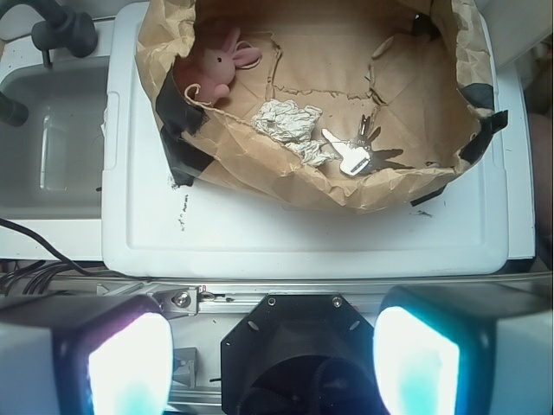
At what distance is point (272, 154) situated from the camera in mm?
176

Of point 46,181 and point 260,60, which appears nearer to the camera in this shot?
point 260,60

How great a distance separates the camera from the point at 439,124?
0.27m

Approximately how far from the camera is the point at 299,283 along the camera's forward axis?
27.7 centimetres

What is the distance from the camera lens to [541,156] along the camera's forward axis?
11.02 inches

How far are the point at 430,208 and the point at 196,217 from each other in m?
0.23

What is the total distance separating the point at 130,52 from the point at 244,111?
14.7 cm

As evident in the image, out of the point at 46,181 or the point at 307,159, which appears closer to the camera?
the point at 307,159

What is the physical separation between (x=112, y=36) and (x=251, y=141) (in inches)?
10.14

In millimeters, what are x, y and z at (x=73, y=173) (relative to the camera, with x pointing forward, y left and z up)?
(370, 256, 51)

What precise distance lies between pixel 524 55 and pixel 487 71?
0.465 feet

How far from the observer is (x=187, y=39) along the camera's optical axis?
7.31 inches

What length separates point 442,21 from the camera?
22.5 centimetres

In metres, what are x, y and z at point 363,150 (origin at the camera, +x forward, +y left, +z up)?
(0.281, -0.098, 0.061)

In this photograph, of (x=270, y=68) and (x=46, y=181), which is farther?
(x=46, y=181)

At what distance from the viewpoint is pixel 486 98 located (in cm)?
17.4

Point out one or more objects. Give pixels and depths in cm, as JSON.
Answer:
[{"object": "silver keys", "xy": [355, 154], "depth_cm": 28.2}]

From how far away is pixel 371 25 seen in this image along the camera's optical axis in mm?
285
